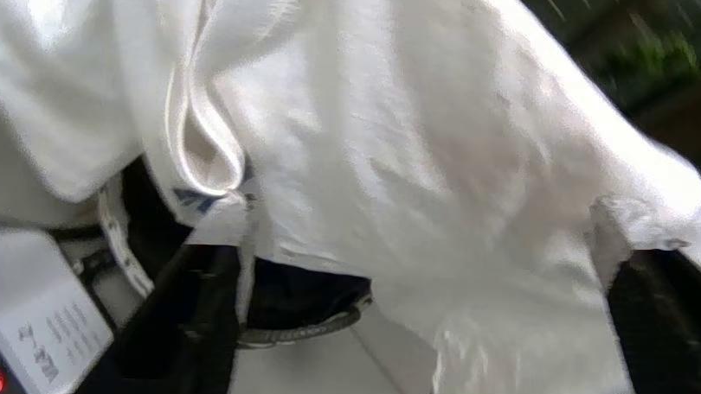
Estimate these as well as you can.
- Estimate depth: point (x=89, y=305). Report lengths in cm.
= 65.0
- Please report the distance between the lens and point (x=667, y=45). Report lengths in cm.
= 68.9
- depth from camera for point (x=615, y=43)
Report lengths in cm.
= 73.2
- Along the viewing direction, how far away is point (x=21, y=277)? Report lengths in cm.
= 63.3
- What depth would a depth sensor at the camera report for point (x=68, y=303)? Report lengths in cm.
= 63.8
